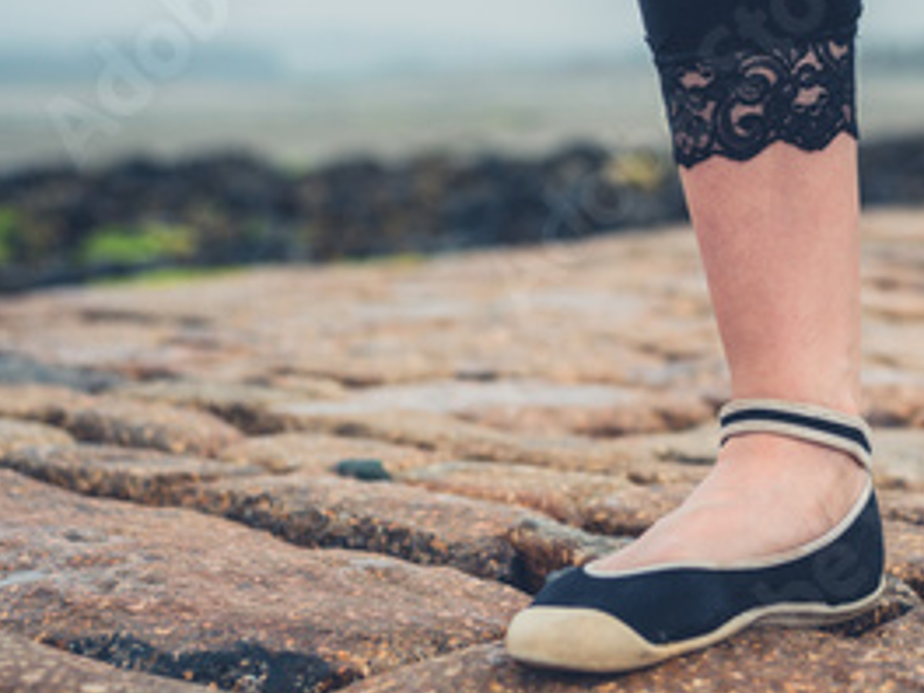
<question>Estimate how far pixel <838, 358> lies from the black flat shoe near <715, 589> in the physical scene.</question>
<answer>about 0.14 m</answer>
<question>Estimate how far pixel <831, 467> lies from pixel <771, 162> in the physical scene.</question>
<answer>about 0.16 m</answer>
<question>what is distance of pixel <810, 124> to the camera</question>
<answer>about 1.21 m</answer>
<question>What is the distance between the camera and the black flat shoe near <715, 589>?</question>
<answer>about 1.16 m</answer>
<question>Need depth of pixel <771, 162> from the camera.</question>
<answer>about 1.21 m</answer>
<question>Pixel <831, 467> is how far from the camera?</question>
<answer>about 1.22 m</answer>
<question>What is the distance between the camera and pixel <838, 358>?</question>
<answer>about 1.23 m</answer>
